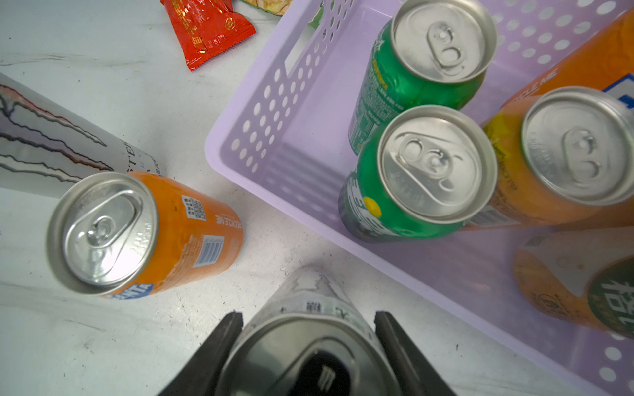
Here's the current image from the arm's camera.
* **the lilac basket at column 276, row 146 offset from fingertips along pointing direction (mm):** 163
* **the lilac basket horizontal offset from tool tip (mm):** left: 36
* **distance from fingertips to the green can at column 432, row 54 (mm):** 141
* **the orange can at column 139, row 235 distance (gripper tips) (mm):** 88
* **Up or down in image to aim the fingers at the lilac basket:** up
* **fingertip distance (the silver can at column 309, row 337) (mm):** 28
